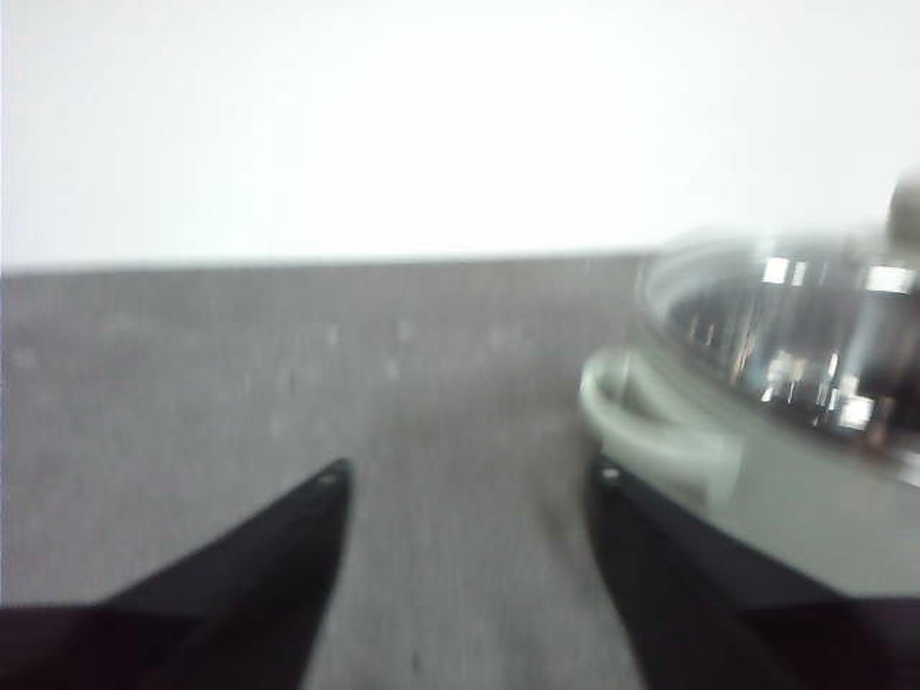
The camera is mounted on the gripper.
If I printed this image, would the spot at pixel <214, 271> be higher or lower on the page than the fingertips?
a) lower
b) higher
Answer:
b) higher
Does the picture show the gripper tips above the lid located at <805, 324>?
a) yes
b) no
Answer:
b) no
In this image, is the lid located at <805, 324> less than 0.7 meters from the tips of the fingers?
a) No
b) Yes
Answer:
b) Yes
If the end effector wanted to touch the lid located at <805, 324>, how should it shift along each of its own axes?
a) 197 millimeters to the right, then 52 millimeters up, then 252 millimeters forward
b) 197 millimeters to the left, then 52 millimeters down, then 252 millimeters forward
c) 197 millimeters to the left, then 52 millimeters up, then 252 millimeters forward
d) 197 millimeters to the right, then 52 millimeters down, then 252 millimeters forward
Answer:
d) 197 millimeters to the right, then 52 millimeters down, then 252 millimeters forward
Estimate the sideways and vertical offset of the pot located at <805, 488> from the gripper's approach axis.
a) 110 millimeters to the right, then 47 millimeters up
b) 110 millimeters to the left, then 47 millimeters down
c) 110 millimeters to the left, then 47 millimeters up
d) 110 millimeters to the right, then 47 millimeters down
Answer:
d) 110 millimeters to the right, then 47 millimeters down
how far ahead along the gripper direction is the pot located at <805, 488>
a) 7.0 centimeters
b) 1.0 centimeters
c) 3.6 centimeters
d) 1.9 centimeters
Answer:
a) 7.0 centimeters
